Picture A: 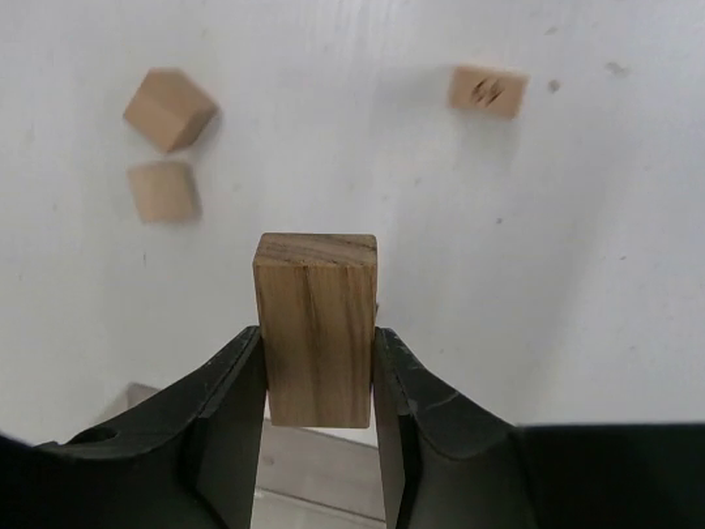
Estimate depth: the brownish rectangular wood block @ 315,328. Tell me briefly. The camera is 130 millimeters from the brownish rectangular wood block @ 315,328.
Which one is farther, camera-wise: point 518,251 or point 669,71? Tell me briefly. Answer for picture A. Point 518,251 is the more distant one.
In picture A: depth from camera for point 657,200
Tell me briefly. I'd say 261 millimeters.
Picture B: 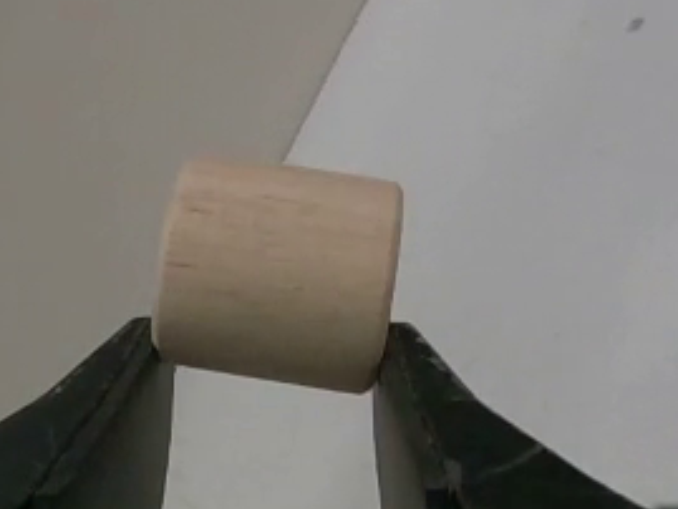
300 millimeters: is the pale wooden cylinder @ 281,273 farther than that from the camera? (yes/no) no
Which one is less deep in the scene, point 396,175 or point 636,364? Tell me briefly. Point 636,364 is closest.
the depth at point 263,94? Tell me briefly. 609 millimeters or so.
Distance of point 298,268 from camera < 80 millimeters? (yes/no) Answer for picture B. no
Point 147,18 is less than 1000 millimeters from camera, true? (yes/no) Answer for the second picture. yes
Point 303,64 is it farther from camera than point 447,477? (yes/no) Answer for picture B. yes
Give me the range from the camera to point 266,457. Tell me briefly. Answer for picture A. It's about 366 millimeters away.
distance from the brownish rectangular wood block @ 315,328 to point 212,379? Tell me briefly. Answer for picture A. It's about 35 millimeters.
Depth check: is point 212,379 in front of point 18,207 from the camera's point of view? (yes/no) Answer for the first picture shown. yes
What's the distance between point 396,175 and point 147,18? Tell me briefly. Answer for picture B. roughly 171 millimeters
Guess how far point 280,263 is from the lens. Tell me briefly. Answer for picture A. Its depth is about 120 millimeters.
